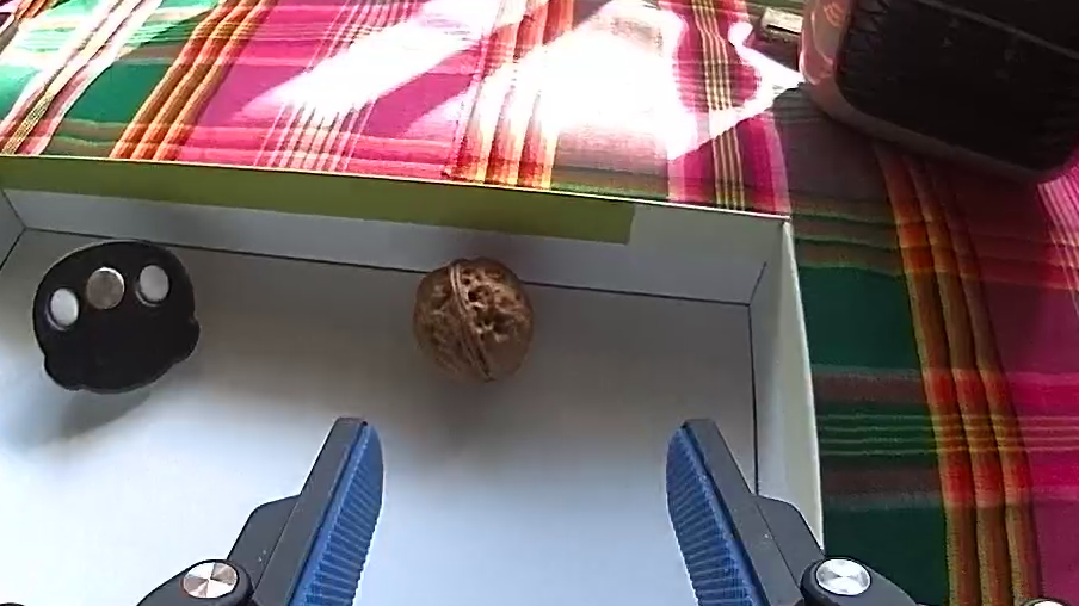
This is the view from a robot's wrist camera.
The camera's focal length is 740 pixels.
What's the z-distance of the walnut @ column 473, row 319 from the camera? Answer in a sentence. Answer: I'd estimate 166 mm.
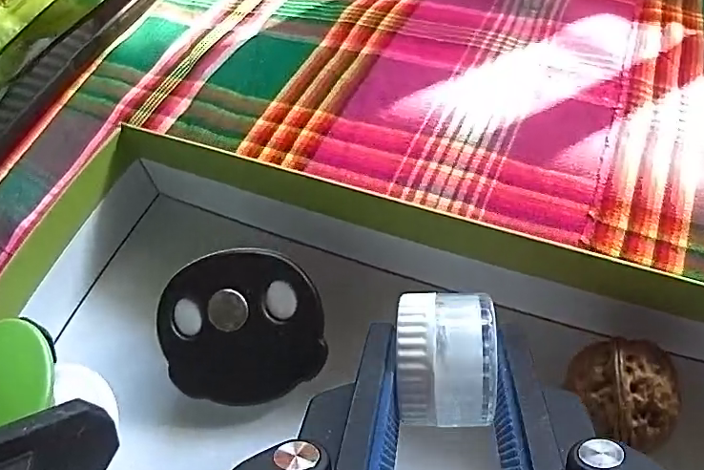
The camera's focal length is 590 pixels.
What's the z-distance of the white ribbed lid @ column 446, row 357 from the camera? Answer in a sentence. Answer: I'd estimate 103 mm.
